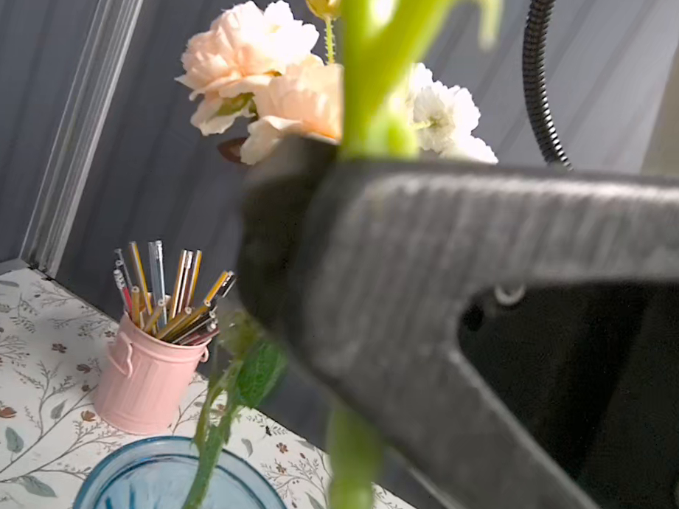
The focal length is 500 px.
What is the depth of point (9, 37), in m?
0.536
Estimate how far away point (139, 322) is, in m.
0.507
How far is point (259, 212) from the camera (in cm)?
4.3
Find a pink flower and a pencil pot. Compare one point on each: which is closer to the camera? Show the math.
Pink flower: at (254, 42), depth ≈ 23.9 cm
Pencil pot: at (146, 381), depth ≈ 51.3 cm
Compare the depths: 23.9 < 51.3
Answer: pink flower
